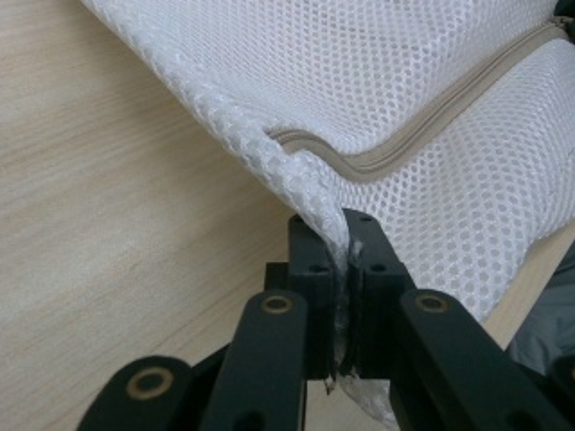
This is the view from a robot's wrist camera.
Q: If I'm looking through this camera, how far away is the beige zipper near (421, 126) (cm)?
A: 16.5
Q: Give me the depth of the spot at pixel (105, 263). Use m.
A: 0.122
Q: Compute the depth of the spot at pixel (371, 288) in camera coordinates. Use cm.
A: 7.5
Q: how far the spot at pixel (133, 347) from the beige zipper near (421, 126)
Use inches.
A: 5.4
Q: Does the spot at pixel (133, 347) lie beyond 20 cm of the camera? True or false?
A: False.
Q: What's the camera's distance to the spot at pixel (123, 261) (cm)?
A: 12.4
